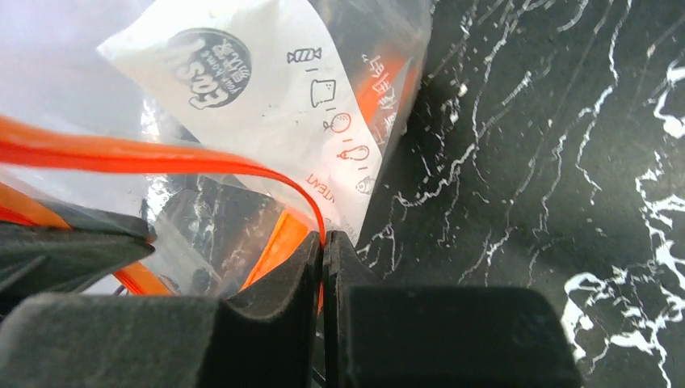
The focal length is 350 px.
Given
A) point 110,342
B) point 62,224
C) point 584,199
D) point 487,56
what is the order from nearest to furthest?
1. point 110,342
2. point 62,224
3. point 584,199
4. point 487,56

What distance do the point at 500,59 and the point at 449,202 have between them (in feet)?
0.372

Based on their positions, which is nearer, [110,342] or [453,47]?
[110,342]

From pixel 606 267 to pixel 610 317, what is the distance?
30 mm

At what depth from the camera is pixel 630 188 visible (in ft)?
0.686

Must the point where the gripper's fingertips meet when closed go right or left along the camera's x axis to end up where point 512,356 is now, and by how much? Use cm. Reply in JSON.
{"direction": "right", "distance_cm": 2.3}

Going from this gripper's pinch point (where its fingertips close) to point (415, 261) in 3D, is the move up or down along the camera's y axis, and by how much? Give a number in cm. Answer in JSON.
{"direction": "down", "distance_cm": 3.7}

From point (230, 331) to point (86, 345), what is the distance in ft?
0.055

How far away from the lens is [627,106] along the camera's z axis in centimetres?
21.2

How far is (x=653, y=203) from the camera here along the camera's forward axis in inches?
7.97

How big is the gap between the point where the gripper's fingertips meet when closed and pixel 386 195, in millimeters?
175

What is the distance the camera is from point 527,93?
24.6cm

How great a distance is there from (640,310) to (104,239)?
28.2 centimetres

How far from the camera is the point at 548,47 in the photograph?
0.785 feet

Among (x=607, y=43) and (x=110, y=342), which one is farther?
(x=607, y=43)

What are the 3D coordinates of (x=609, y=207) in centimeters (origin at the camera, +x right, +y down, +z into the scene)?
(16.5, 0.6, 21.5)

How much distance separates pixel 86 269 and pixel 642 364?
0.971 feet

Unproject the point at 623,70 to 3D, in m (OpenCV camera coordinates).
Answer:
(0.173, -0.078, 0.213)

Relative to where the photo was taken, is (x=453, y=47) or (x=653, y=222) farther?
(x=453, y=47)

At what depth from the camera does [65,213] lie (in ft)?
0.432

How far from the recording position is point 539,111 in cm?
24.1

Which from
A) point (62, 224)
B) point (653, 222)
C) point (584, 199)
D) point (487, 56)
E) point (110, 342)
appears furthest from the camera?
point (487, 56)

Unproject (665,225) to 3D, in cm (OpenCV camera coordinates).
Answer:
(18.5, 1.6, 19.9)

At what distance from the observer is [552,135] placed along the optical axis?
23.6 centimetres

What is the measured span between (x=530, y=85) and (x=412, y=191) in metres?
0.118

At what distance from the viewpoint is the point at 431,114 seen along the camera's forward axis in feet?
0.958

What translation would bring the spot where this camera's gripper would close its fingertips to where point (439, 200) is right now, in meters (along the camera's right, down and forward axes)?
(0.086, -0.014, 0.136)
